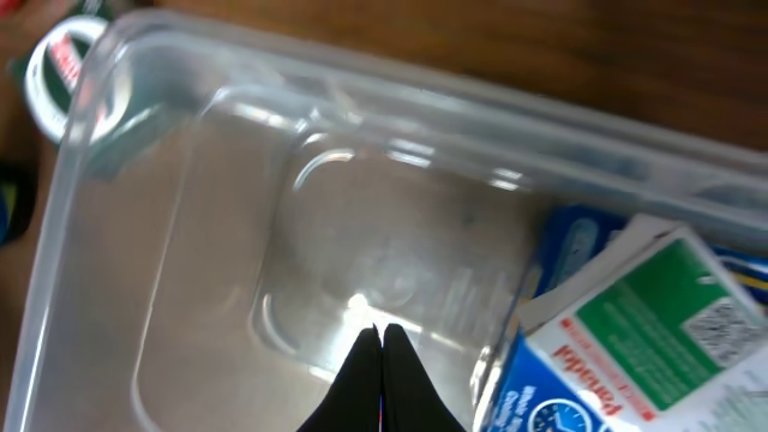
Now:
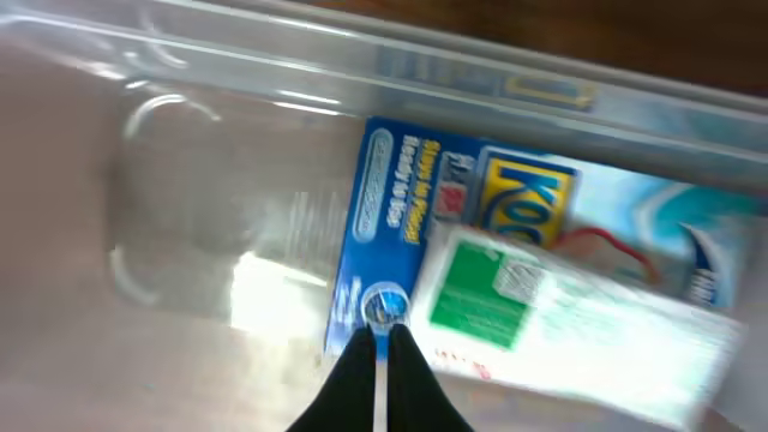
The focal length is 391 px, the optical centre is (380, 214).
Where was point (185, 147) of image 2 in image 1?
[346, 204]
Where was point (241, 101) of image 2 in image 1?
[408, 163]
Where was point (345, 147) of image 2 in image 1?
[515, 222]
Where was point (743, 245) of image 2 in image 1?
out of view
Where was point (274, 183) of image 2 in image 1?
[431, 252]
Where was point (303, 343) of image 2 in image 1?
hidden
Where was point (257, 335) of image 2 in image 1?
hidden
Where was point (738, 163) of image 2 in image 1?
out of view
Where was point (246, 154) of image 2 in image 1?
[406, 218]
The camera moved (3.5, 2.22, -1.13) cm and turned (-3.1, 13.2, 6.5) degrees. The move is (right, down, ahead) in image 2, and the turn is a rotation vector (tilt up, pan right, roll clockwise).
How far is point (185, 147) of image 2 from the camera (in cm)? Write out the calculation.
In image 1: (346, 204)
Lens distortion: small
Without the rotation = (346, 204) rotated by (3.1, -13.2, -6.5) degrees = (249, 191)
Shift in x = 249 - 185 = 64 px
Pixels from centre = 249 - 380 = -131 px
Depth = (focal length * move right - pixels from centre * move ahead) / shift = (391 * 3.5 - (-131) * (-1.13)) / 64 = (1368.5 - 148.03) / 64 = 1220.47 / 64 = 19.1 cm
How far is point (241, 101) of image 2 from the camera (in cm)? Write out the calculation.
In image 1: (408, 163)
Lens distortion: small
Without the rotation = (408, 163) rotated by (3.1, -13.2, -6.5) degrees = (310, 143)
Shift in x = 310 - 241 = 69 px
Pixels from centre = 310 - 380 = -70 px
Depth = (focal length * move right - pixels from centre * move ahead) / shift = (391 * 3.5 - (-70) * (-1.13)) / 69 = (1368.5 - 79.1) / 69 = 1289.4 / 69 = 18.7 cm
